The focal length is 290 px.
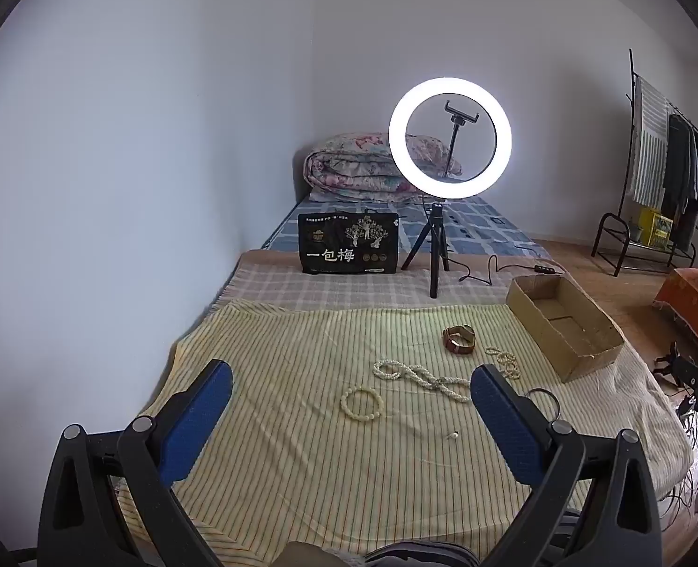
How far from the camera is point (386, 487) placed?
10.63 inches

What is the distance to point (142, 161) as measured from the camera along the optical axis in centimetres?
32.2

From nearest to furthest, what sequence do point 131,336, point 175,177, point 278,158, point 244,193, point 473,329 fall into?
point 131,336 < point 175,177 < point 473,329 < point 244,193 < point 278,158

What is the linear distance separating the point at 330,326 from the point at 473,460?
1.096 ft

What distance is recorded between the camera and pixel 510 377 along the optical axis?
0.394 metres

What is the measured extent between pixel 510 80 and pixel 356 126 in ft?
3.573

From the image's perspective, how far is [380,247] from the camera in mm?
669

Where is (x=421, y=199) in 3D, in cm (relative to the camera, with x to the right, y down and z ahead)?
(34.4, -40.1, 130.3)

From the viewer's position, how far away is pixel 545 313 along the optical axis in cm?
52.5

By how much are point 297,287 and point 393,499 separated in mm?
479

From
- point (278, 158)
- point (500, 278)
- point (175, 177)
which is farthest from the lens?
point (278, 158)

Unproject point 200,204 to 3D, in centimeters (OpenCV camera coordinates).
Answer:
(-30.0, -15.9, 51.2)

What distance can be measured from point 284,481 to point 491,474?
250 mm

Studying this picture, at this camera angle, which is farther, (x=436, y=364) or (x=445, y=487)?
(x=436, y=364)

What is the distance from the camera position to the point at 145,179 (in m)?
0.338

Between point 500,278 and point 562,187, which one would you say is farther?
point 562,187

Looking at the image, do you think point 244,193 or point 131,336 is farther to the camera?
point 244,193

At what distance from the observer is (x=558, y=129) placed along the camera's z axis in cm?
138.5

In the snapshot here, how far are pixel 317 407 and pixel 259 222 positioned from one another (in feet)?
2.152

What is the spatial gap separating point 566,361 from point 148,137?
756mm

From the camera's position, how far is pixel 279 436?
0.327m

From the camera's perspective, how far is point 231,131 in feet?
1.953

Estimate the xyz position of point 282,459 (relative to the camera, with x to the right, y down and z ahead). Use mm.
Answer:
(-81, 215, 299)
